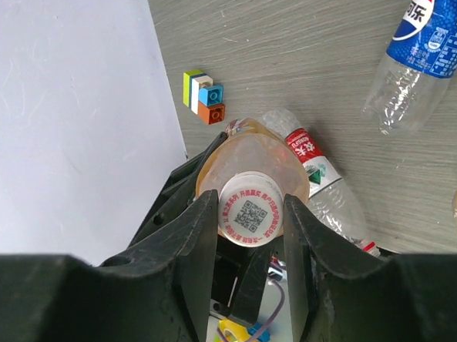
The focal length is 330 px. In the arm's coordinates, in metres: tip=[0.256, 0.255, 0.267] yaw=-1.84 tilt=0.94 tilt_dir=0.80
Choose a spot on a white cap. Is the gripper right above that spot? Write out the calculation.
White cap: pixel (251, 192)
Going straight down, the gripper lands at: (301, 177)
Offset right in the image ≈ 0.008 m (measured in the arm's xy plane; from this camera angle, the point appears left of the landing spot)
Offset up in the image ≈ 0.011 m (measured in the arm's xy plane; from this camera angle, the point appears below the landing spot)
Image right, in the arm's axes = (cos(yaw), sin(yaw)) = (cos(-1.84), sin(-1.84)) = (-0.266, -0.964)
Image up, in the arm's axes = (-sin(yaw), cos(yaw)) = (0.964, -0.266)
Move = offset right × image right + offset up × image up = 0.008 × (-0.266, -0.964) + 0.011 × (0.964, -0.266) = (0.008, -0.011) m
Target = tip + move = (0.256, 0.255) + (0.008, -0.011) = (0.264, 0.244) m
Distance to move = √(0.008² + (-0.011)²) = 0.014 m
Lined up (within 0.02 m)? 0.014 < 0.02, so yes
